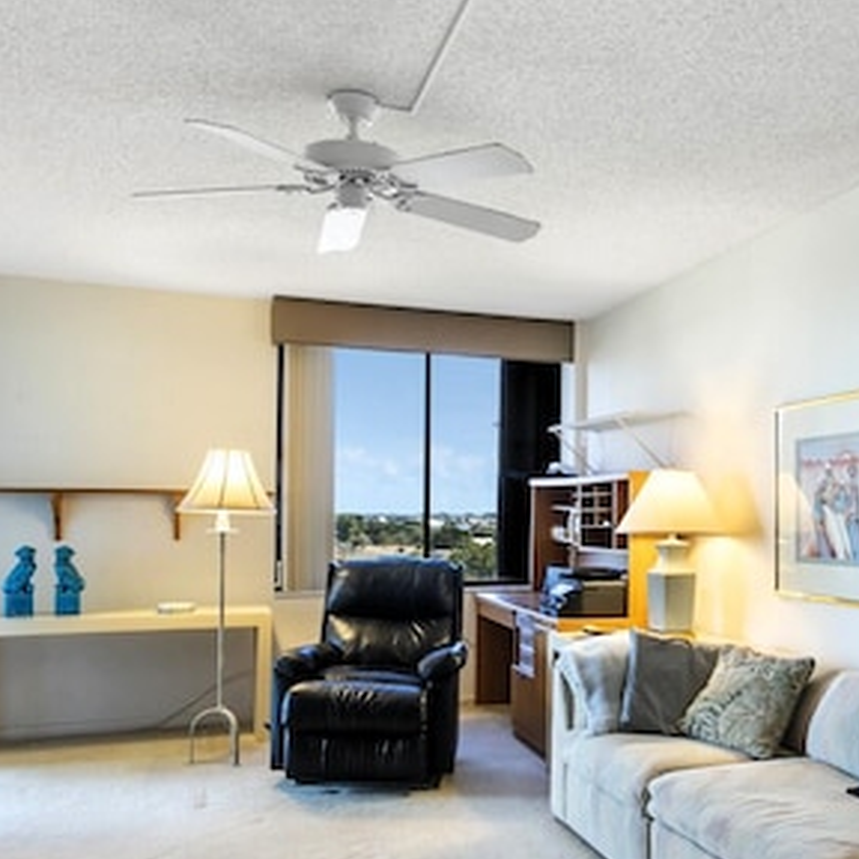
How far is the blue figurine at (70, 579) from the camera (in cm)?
524.2
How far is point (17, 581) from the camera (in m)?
5.133
